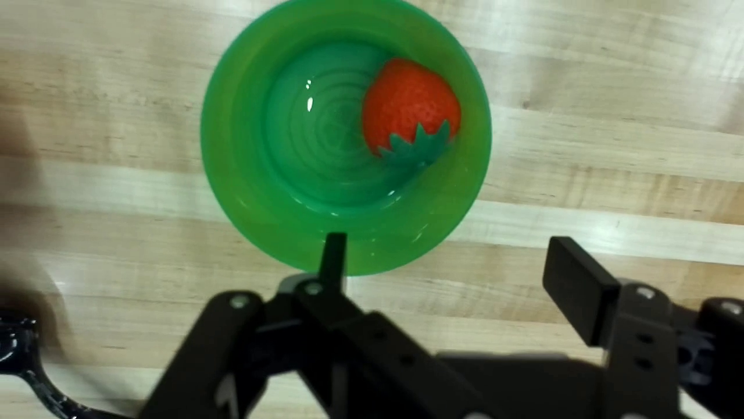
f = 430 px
spatial distance the strawberry at pixel (411,105) to the green bowl at pixel (300,182): 2.9 inches.
the strawberry at pixel (411,105) width across: 1.8 inches.
depth reading for the strawberry at pixel (411,105): 7.3 inches.
